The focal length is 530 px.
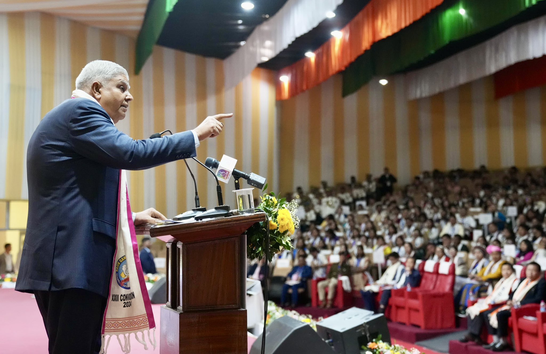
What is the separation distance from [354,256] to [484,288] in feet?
9.26

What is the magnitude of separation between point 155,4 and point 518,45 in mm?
6016

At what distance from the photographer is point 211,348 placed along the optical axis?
1801 millimetres

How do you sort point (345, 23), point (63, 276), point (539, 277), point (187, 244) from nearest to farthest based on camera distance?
point (63, 276) → point (187, 244) → point (539, 277) → point (345, 23)

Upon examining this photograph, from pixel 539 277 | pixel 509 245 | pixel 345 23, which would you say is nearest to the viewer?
pixel 539 277

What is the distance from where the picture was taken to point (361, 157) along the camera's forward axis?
14.7 metres

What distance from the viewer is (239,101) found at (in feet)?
41.7

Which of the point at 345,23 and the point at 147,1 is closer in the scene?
the point at 147,1

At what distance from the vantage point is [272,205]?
81.5 inches

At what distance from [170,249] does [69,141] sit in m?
0.65

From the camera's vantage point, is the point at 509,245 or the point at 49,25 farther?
the point at 49,25

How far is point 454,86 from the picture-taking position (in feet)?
38.8

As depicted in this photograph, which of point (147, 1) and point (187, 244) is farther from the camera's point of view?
point (147, 1)

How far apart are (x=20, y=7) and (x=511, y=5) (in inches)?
299

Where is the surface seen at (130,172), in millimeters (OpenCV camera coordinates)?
(-2822, -93, 10477)

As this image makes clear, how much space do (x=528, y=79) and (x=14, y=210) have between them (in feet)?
35.4

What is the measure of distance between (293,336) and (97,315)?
1.37m

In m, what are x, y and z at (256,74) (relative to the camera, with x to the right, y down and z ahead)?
(-0.42, -2.57, 13.21)

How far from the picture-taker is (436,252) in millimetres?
7387

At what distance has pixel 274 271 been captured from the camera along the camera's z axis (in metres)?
9.42

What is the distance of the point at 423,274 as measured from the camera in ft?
24.0

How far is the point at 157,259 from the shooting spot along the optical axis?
30.2 feet

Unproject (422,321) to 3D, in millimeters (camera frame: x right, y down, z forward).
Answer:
(1844, 1775, 6492)
